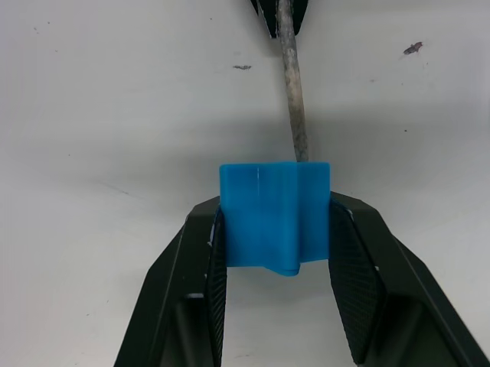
A grasp on the blue star-shaped block seen at (275, 222) requires a jaw opening of about 3 cm.
From the lens, the blue star-shaped block seen at (275, 222) is about 8 cm away.
